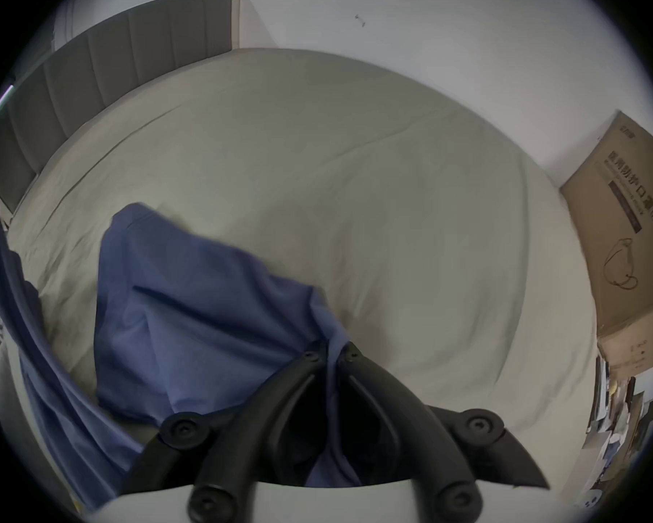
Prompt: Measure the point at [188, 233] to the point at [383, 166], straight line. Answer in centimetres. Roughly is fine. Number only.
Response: 17

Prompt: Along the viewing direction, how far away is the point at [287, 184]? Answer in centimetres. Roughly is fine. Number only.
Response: 14

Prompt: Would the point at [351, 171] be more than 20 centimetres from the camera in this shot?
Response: No

